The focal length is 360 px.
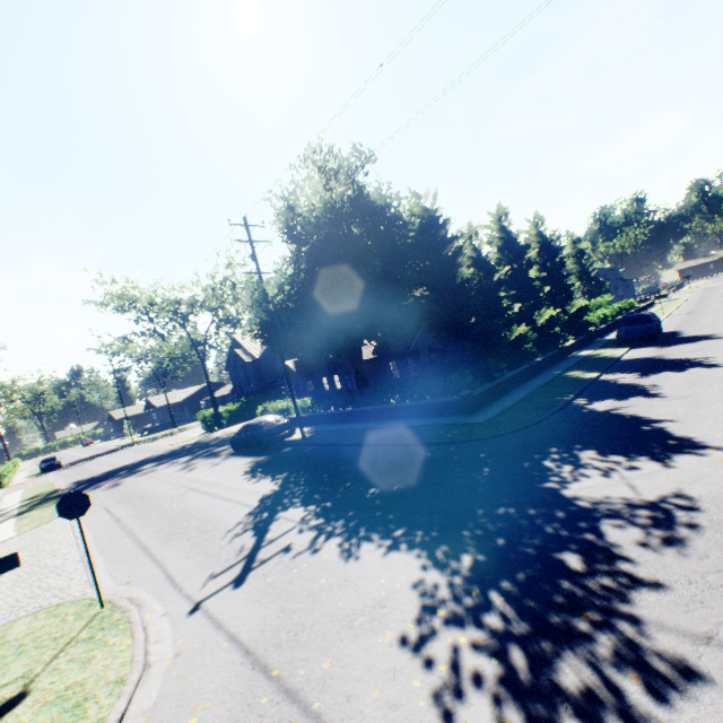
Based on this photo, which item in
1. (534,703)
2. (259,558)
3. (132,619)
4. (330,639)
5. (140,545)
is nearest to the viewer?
(534,703)

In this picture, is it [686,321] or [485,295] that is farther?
[686,321]

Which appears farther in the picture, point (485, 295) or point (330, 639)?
point (485, 295)

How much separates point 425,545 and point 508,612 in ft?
6.78

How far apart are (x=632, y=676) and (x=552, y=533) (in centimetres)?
246

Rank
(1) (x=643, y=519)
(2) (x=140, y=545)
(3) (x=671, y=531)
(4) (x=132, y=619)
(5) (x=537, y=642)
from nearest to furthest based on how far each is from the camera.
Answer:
(5) (x=537, y=642)
(3) (x=671, y=531)
(1) (x=643, y=519)
(4) (x=132, y=619)
(2) (x=140, y=545)

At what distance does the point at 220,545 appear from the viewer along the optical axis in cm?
873

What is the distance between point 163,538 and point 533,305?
2244cm

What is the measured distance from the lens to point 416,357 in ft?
95.5

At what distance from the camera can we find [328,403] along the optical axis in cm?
2244

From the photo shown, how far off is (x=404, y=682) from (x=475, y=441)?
822cm

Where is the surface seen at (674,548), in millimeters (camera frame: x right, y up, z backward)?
(4116, -2455, -4746)

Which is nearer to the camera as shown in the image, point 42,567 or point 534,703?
point 534,703

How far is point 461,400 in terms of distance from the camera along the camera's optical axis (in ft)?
49.6

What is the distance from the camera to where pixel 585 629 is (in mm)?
3922

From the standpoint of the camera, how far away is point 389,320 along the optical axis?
2020 centimetres

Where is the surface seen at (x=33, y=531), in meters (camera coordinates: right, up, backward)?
(-13.60, -7.05, -14.98)

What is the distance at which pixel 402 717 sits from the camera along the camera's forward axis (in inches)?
138

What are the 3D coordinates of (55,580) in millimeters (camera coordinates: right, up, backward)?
(-7773, -5560, -9195)

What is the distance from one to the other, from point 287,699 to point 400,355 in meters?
26.8

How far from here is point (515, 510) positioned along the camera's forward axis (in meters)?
6.71

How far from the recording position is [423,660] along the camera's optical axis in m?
4.07

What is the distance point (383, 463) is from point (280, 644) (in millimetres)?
7064
